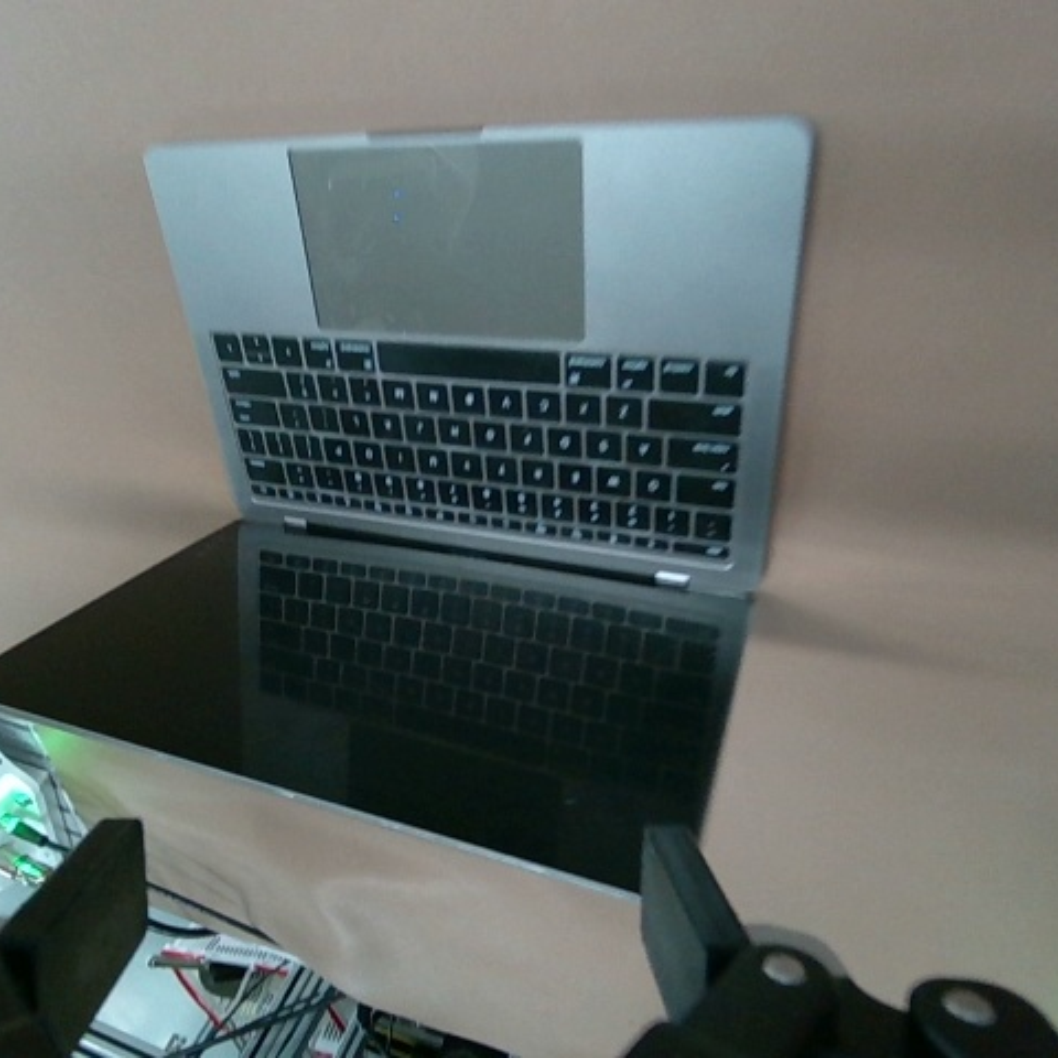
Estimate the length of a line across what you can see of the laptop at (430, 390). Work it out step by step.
True size ≈ 26.8 cm
Edges: (317, 799), (504, 128)
Apparent size = √((504 - 317)² + (799 - 128)²) = 697 px
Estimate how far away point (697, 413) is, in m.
0.373
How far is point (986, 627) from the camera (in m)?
0.383
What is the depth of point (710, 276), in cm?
34.0
